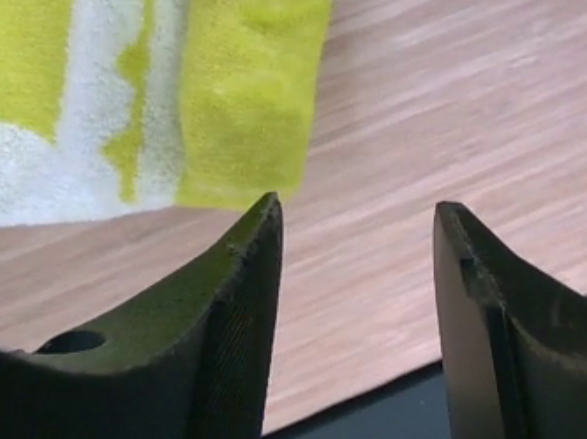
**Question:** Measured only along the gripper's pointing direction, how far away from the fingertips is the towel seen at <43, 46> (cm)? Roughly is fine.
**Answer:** Close to 6 centimeters.

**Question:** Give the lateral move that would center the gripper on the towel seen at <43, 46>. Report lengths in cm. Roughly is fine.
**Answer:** Around 9 centimeters to the left.

